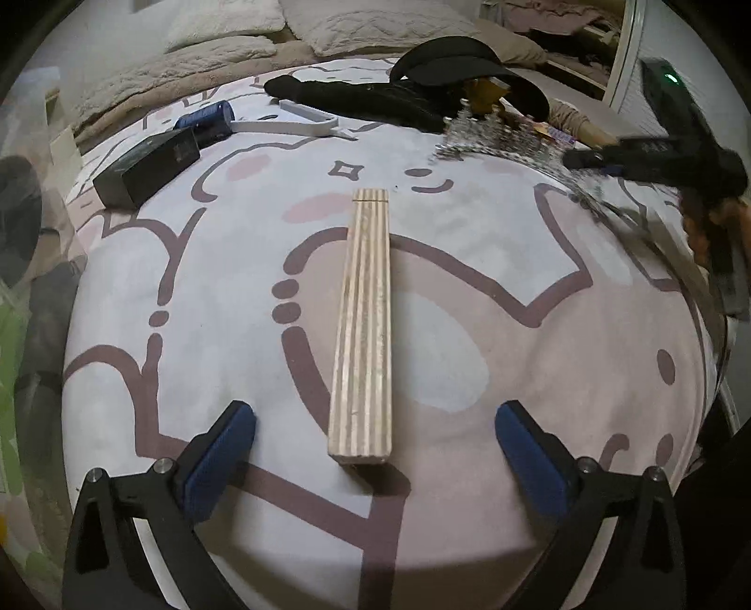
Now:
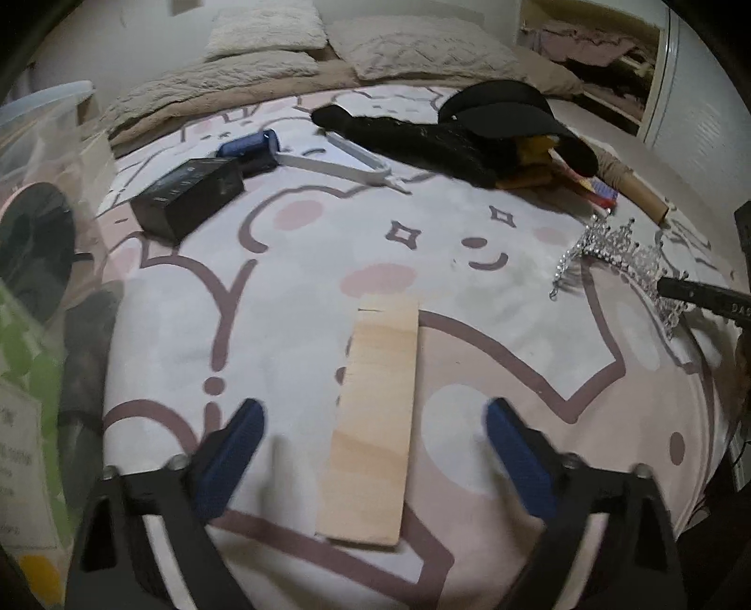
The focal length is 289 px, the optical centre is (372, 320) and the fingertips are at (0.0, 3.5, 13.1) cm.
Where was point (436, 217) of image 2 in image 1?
[381, 155]
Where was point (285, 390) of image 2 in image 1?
[225, 312]
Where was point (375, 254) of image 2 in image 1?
[317, 188]
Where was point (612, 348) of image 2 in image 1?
[574, 258]
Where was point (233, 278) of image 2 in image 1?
[183, 225]
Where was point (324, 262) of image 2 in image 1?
[268, 200]
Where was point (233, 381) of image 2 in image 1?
[176, 311]
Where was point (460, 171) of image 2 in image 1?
[408, 120]
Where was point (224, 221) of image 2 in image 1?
[179, 183]
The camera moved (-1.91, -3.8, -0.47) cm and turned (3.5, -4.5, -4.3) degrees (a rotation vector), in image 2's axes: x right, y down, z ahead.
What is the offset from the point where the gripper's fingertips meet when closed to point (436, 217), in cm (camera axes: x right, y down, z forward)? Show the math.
In image 1: (381, 155)
Lens distortion: too large to triangulate
Depth by eye ≈ 22.4 cm
Right of the camera ≈ 5.3 cm
Down from the camera ≈ -8.6 cm
From the fingertips = (right, down, depth) - fingertips = (5.3, -8.6, 22.4) - (0.0, 3.5, 13.1) = (5.3, -12.1, 9.3) cm
Between the fingers? no
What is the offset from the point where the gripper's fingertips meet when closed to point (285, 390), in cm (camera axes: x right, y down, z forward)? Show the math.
In image 1: (225, 312)
Lens distortion: too large to triangulate
Depth by eye ≈ 14.1 cm
Right of the camera ≈ -4.5 cm
Down from the camera ≈ 3.6 cm
From the fingertips = (right, down, depth) - fingertips = (-4.5, 3.6, 14.1) - (0.0, 3.5, 13.1) = (-4.5, 0.1, 1.0) cm
Between the fingers? maybe
